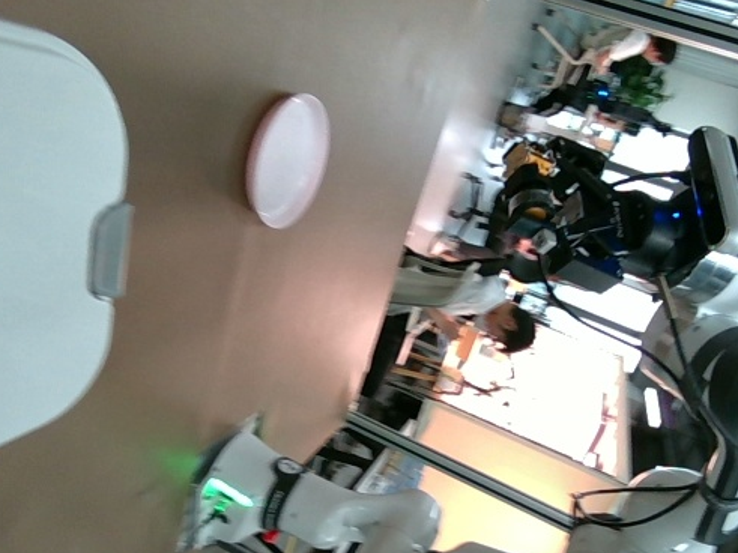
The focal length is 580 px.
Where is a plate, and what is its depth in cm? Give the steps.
Position in the image: (292, 139)
Edge pixels: (271, 225), (304, 94)
Size in the image = sqrt((304 - 271)^2 + (225 - 94)^2) = 135 px
Real size: about 17.8 cm
Distance from the camera = focal length * real size / size in the image = 580 * 17.8 / 135 = 76.5 cm
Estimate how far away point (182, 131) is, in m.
0.606
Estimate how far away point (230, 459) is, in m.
1.022
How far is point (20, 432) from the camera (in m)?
0.368
